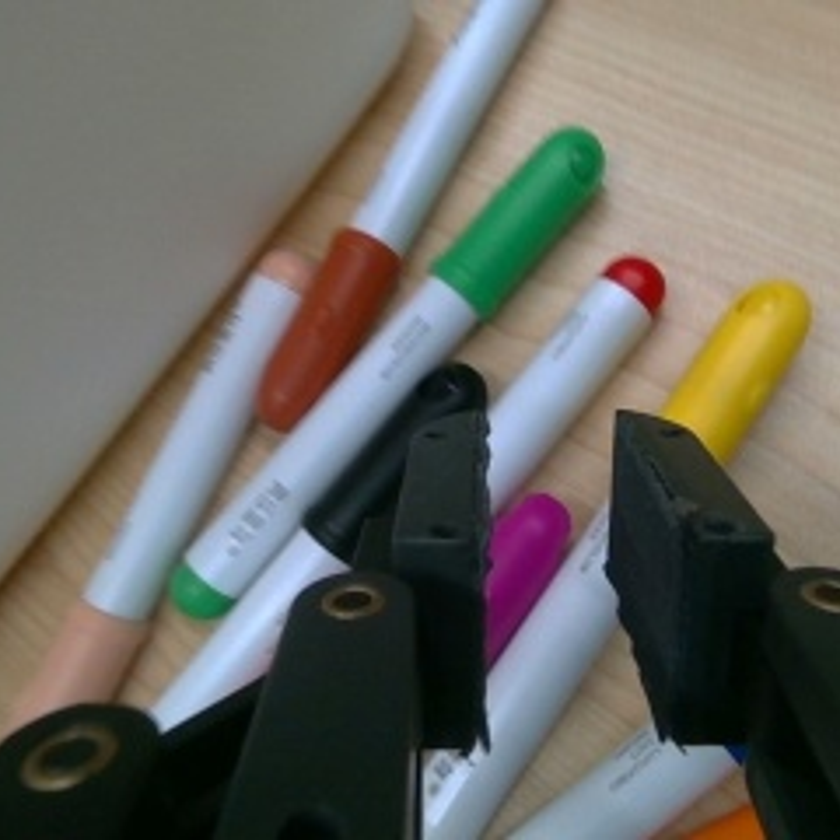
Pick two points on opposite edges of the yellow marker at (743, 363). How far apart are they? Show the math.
Real span ≈ 1.5 cm
Opposite edges: (709, 340), (776, 385)
Span in pixels = √((776 − 709)² + (385 − 340)²) = 81 px
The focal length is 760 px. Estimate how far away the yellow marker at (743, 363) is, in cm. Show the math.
Depth = focal length × real span ÷ span in pixels = 760 × 1.5 ÷ 81 = 14.1 cm
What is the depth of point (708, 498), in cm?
7.7
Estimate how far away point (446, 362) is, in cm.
17.1
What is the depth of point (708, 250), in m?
0.168
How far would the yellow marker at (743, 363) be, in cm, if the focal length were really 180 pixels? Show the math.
Depth = focal length × real span ÷ span in pixels = 180 × 1.5 ÷ 81 = 3.3 cm
